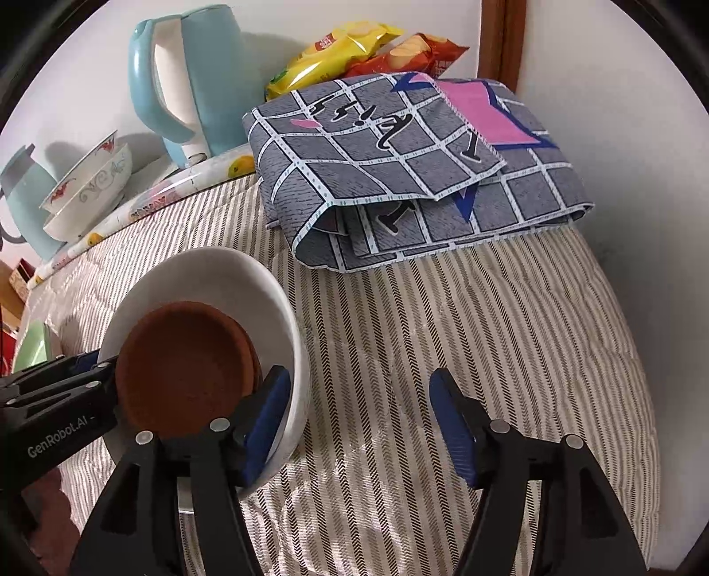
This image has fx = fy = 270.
(1) how far away is the point at (225, 402) from the camera in this shot
No need to be exact.
Solution: 106 millimetres
(2) Looking at this photo, would you say the point at (313, 364) is nearer to the camera than the point at (247, 451)?
Solution: no
(3) distance camera the point at (477, 217)
No need to be exact.
Solution: 180 millimetres
(4) 200 millimetres — is the point at (461, 518) closer than that to the camera?
Solution: yes
